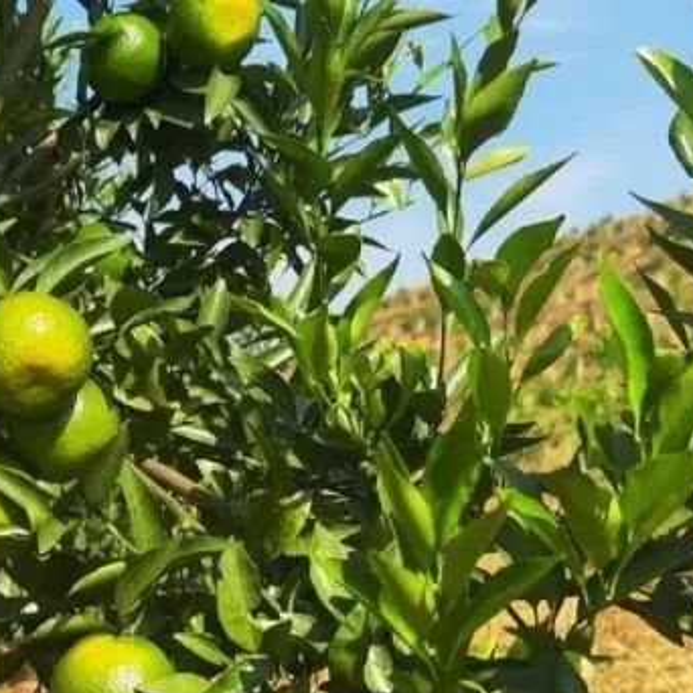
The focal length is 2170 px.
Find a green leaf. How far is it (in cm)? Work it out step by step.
Location: (629, 337)
Endpoints: (608, 260), (643, 424)
Apparent span = sqrt((643 - 608)**2 + (424 - 260)**2) = 168 px
True span ~ 6.6 cm
Depth = focal length * true span / apparent span = 2170 * 6.6 / 168 = 85.2 cm
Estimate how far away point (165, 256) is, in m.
1.255
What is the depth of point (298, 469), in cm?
104.1
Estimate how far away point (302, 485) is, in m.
1.050
